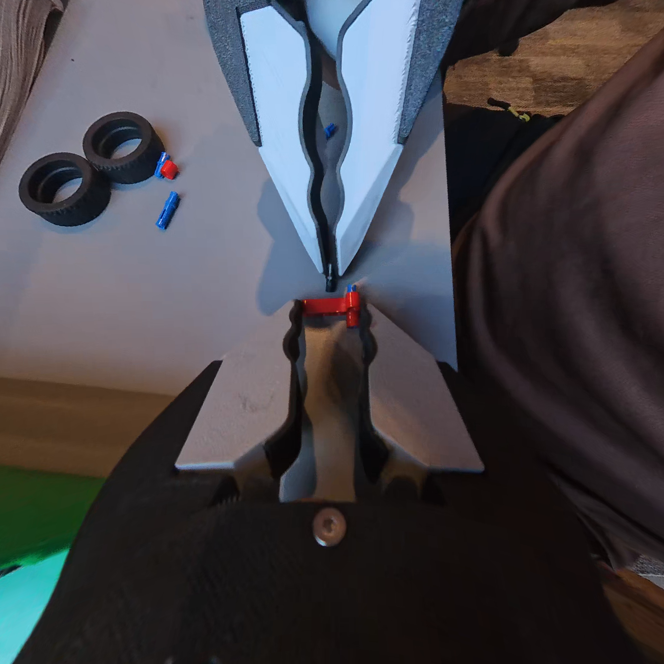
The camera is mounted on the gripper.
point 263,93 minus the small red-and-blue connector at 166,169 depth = -5.9 centimeters.
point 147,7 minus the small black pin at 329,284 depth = 6.3 centimeters.
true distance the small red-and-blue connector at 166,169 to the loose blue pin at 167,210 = 2.7 centimeters.
